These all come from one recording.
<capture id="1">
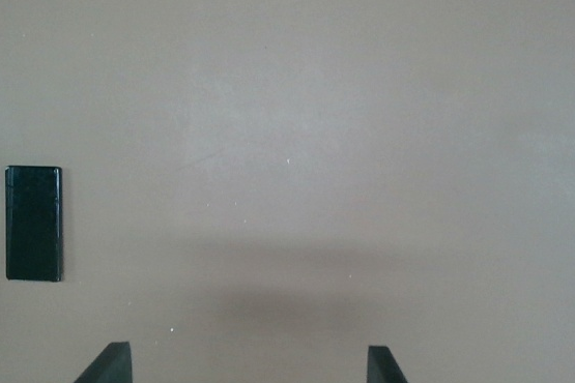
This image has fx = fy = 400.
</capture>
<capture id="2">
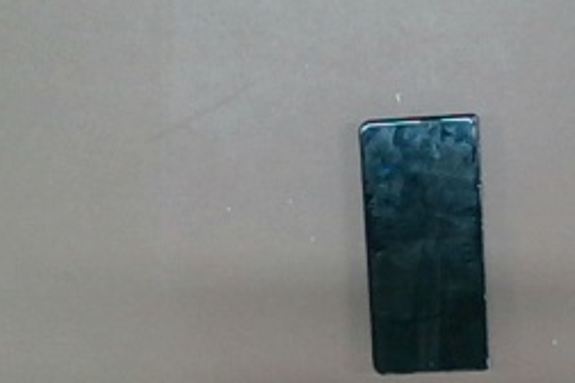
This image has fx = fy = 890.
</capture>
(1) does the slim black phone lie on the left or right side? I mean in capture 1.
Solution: left
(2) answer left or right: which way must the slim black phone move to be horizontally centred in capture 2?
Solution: left
